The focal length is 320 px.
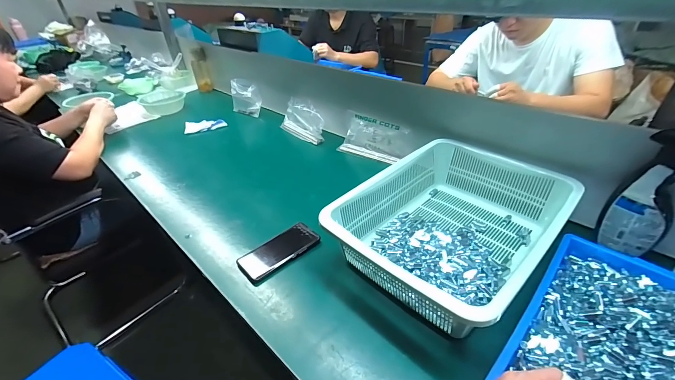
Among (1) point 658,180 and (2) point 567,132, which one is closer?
(1) point 658,180

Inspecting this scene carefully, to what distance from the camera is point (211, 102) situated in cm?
153.2

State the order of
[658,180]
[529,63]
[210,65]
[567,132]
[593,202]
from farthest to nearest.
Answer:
1. [210,65]
2. [529,63]
3. [567,132]
4. [593,202]
5. [658,180]

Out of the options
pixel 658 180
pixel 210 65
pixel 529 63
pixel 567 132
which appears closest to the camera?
pixel 658 180

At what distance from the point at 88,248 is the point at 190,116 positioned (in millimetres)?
630

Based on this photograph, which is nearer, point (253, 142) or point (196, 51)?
point (253, 142)

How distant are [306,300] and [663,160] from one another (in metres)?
0.635

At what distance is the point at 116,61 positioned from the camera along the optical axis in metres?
2.184

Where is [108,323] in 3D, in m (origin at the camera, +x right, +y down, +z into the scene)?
(-0.985, 0.577, 1.372)

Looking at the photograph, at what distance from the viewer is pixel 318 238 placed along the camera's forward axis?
66.6cm

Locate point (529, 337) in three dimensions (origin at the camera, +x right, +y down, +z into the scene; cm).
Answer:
(27.6, 21.2, 45.8)

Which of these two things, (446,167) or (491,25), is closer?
(446,167)

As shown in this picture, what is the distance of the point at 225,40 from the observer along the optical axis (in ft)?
4.819

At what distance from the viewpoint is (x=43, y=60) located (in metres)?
2.053

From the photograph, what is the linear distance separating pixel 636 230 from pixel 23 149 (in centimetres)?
151.4

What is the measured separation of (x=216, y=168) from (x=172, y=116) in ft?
1.658

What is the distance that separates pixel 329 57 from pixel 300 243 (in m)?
1.239

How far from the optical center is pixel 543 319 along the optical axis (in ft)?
1.567

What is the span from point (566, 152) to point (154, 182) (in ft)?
3.429

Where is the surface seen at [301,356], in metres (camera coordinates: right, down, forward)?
(-0.054, 0.252, 0.483)

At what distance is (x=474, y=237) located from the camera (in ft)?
2.129

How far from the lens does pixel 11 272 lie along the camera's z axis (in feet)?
5.142

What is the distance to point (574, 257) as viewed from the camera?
1.956 feet
